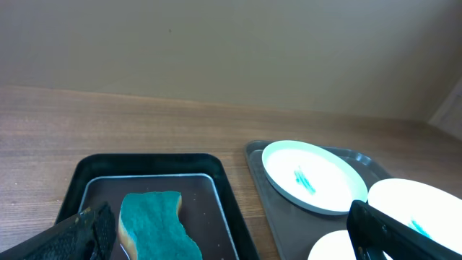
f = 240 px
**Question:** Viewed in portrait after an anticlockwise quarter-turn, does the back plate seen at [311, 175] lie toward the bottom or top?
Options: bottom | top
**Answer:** top

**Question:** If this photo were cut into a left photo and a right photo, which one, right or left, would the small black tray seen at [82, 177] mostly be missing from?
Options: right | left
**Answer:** right

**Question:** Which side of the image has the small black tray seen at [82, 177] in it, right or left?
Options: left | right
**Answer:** left

